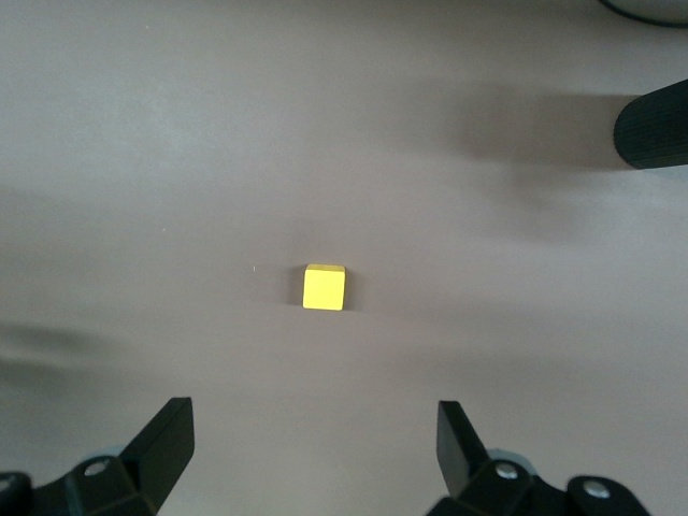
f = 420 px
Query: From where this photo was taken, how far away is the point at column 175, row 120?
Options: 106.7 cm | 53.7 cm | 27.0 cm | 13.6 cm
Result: 53.7 cm
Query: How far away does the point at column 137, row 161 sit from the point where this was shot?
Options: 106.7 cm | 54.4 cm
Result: 54.4 cm
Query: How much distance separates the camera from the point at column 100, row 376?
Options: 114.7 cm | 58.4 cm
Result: 58.4 cm
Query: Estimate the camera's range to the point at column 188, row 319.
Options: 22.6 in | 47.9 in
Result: 22.6 in
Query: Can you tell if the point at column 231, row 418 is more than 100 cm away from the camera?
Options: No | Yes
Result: No
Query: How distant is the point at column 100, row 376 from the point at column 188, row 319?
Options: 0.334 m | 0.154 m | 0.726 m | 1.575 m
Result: 0.154 m
